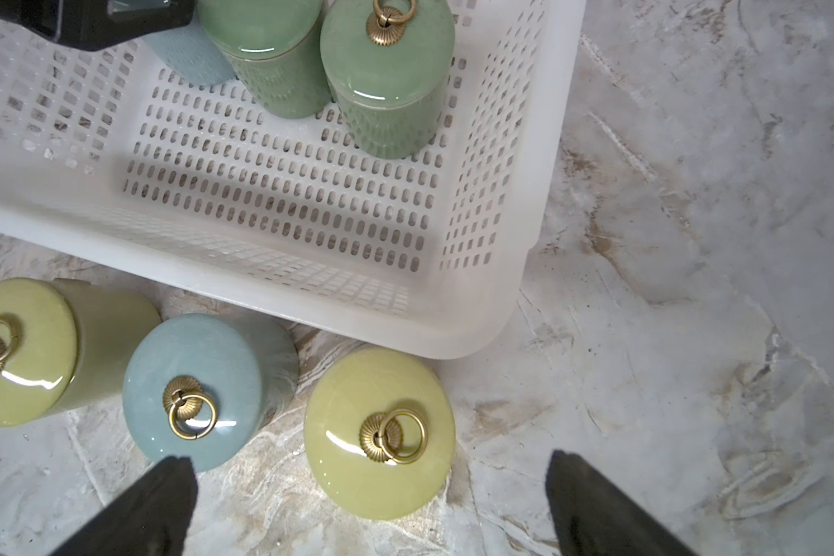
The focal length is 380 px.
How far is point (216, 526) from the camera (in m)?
0.276
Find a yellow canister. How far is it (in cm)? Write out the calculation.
Pixel: (379, 391)
Endpoints: (305, 415), (454, 453)
Size in the image = √((454 - 305)² + (453 - 415)²) = 154 px
Actual size ≈ 7.8 cm
Distance = focal length × actual size / size in the image = 380 × 7.8 / 154 = 19.2 cm
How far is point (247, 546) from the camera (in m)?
0.273
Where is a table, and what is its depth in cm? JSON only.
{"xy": [715, 218], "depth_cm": 28.0}
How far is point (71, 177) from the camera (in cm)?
28.1
